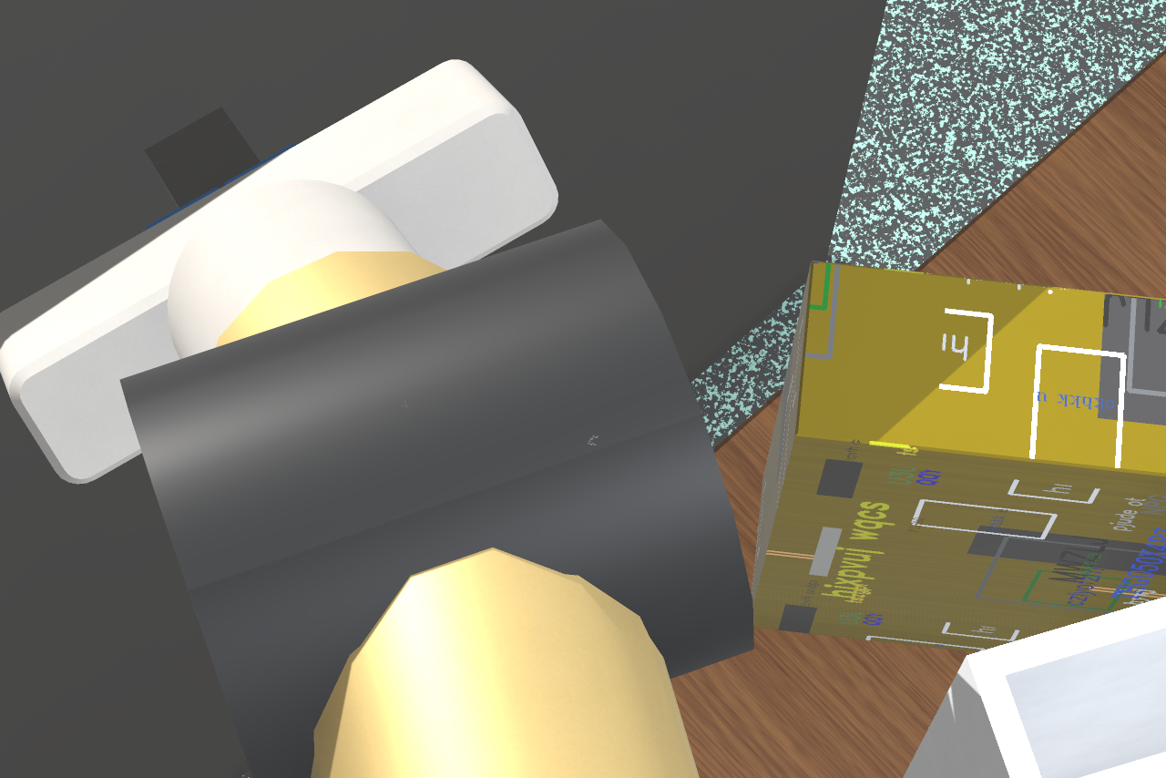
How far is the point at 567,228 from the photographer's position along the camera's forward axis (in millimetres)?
1558

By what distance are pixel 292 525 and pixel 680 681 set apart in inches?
19.69

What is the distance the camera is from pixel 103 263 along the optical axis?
32.05 inches

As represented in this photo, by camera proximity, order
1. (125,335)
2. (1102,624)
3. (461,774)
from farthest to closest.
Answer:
1. (1102,624)
2. (125,335)
3. (461,774)

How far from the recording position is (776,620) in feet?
3.578

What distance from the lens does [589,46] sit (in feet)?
4.515

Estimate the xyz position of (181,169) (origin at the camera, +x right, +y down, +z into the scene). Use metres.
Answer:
(-0.118, -0.065, 0.878)

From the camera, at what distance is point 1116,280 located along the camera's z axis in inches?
45.38

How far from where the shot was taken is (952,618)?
1.062 metres

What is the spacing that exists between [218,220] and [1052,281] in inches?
18.60

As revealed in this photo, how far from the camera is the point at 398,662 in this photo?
60.7 centimetres

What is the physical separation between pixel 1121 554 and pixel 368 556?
16.61 inches

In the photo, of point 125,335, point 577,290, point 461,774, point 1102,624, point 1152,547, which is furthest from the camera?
point 1152,547

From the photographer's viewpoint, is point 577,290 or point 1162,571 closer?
point 577,290

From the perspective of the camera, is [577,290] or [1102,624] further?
[1102,624]

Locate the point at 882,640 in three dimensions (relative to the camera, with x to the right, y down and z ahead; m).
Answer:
(0.111, 0.093, 1.100)

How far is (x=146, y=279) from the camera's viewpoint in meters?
0.793

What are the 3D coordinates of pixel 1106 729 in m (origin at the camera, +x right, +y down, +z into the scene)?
(0.177, 0.115, 1.006)

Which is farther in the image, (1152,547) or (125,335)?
(1152,547)

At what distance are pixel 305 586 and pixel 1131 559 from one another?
0.436 m

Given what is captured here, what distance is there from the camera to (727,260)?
184.2cm

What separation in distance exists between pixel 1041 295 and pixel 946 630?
200 mm

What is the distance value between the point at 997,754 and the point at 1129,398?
0.118m
